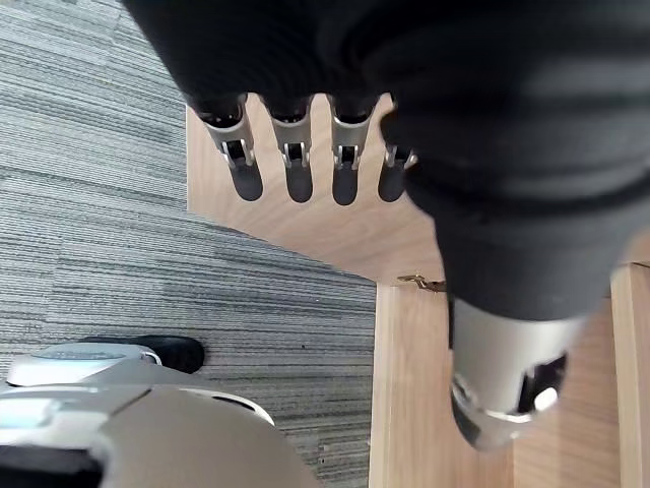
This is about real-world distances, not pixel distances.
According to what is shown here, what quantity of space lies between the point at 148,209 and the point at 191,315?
20.1cm

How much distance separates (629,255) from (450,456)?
22.72 inches

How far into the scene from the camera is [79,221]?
501 mm

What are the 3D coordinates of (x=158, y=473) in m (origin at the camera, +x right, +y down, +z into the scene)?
(-0.053, 0.066, 0.092)

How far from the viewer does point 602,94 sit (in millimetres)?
31

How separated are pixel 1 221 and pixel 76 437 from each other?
0.560m

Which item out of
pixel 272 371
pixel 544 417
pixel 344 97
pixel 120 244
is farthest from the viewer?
pixel 544 417

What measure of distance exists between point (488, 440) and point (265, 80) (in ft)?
0.336

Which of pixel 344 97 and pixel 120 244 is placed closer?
pixel 344 97

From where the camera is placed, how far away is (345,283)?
27.08 inches

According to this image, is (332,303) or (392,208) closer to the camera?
(392,208)

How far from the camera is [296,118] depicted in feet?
0.402

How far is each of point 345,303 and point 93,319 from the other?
45.1cm

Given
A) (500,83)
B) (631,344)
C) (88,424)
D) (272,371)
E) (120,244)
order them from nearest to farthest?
(500,83)
(88,424)
(631,344)
(120,244)
(272,371)

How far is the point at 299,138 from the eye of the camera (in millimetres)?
119

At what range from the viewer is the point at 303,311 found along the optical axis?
637mm

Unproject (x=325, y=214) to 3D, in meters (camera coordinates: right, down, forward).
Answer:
(-0.010, -0.047, 0.366)

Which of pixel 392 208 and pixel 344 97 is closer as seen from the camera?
pixel 344 97

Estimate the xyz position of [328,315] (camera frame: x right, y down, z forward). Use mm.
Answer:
(-12, 134, 660)

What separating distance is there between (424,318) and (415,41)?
68.4 centimetres

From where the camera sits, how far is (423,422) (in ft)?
2.114

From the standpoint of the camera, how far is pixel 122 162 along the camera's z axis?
21.17 inches

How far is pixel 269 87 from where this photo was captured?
0.220ft
